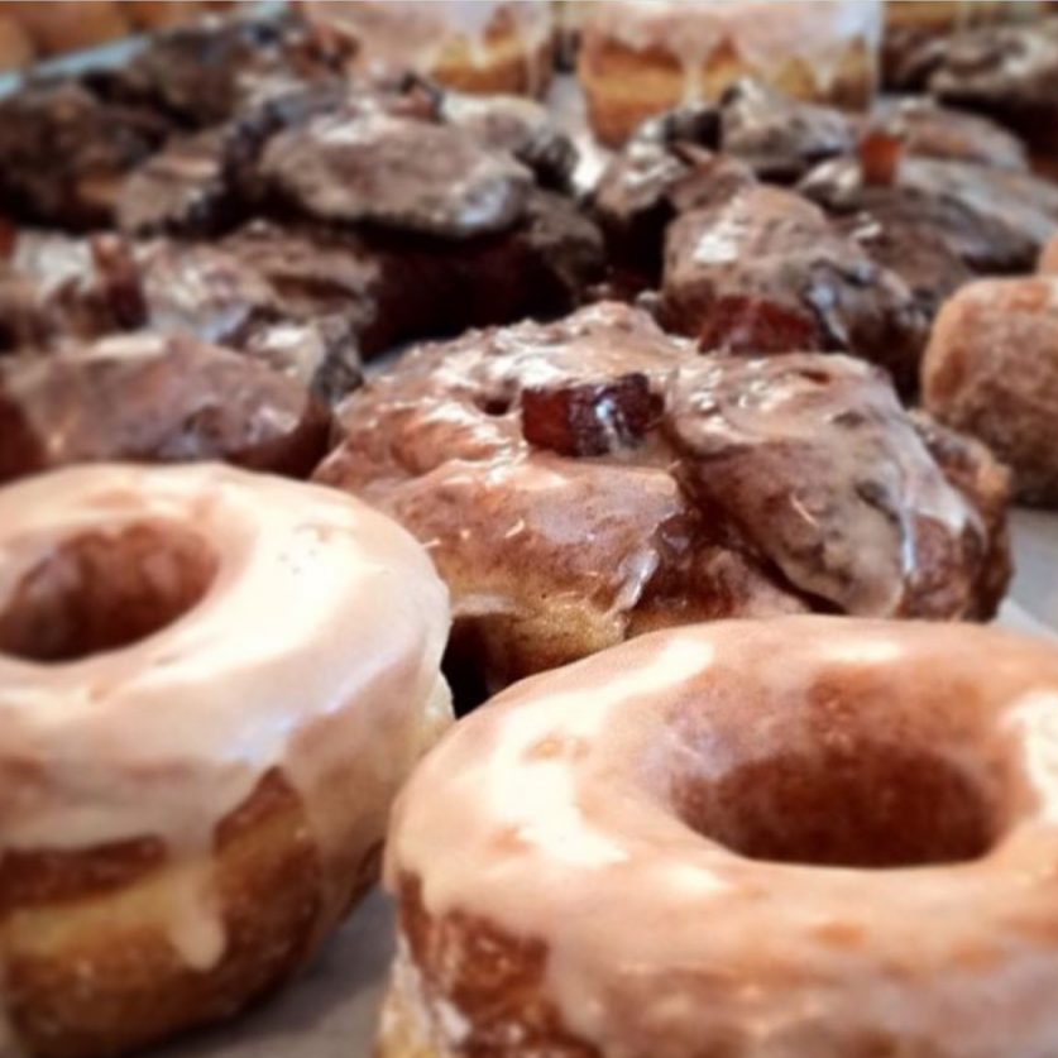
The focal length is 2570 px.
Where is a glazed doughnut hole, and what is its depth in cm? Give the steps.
Location: (843, 790)
Opposite edges: (674, 780), (1003, 800)
Size in the image = √((1003 - 674)² + (800 - 780)²) = 330 px
Physical size ≈ 3.9 cm
Distance = focal length × physical size / size in the image = 2570 × 3.9 / 330 = 30.4 cm
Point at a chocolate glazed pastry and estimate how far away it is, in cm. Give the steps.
Location: (661, 486)
Opposite edges: (328, 460), (1000, 521)
Size in the image = √((1000 - 328)² + (521 - 460)²) = 675 px
Physical size ≈ 9.7 cm
Distance = focal length × physical size / size in the image = 2570 × 9.7 / 675 = 36.9 cm
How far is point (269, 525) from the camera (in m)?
0.336
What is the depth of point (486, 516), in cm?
36.8
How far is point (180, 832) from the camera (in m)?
0.303
